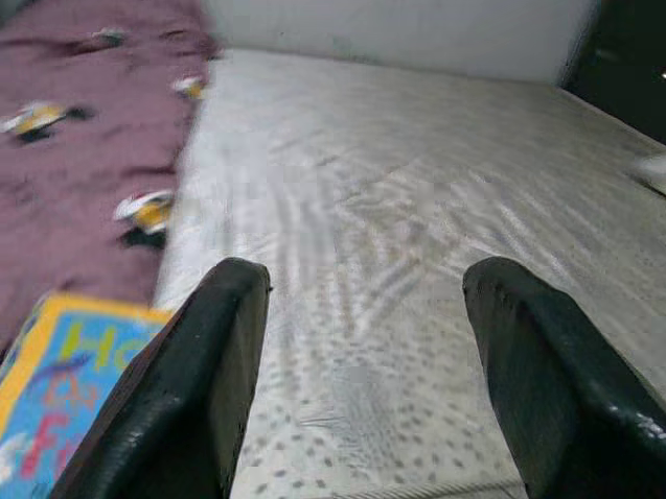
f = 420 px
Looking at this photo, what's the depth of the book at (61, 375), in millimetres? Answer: Approximately 334 mm
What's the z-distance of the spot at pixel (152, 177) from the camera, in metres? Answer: Approximately 0.604 m
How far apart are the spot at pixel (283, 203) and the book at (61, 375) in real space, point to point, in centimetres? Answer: Approximately 37.1 cm
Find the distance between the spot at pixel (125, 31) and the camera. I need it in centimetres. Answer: Approximately 101.6 cm
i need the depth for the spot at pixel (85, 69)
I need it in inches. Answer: Approximately 34.6 in
